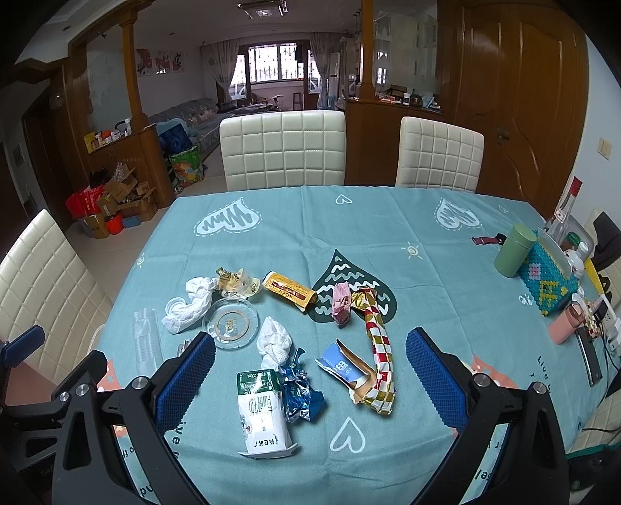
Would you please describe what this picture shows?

Two robot grippers reach over a dining table with a patterned cloth, on which wrappers, crumpled tissues and other small items are scattered, with chairs and a living room beyond.

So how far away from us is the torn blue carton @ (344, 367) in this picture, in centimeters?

29.3

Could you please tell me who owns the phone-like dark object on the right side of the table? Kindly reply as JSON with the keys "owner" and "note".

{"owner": null, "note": "I can't tell who owns it from the photo."}

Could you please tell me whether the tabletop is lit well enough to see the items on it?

Yes, the tabletop is lit well enough for the items on it to be seen.

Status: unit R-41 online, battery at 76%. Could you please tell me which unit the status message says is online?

The status message says that unit R-41 is online.

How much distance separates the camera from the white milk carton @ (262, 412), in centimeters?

22.0

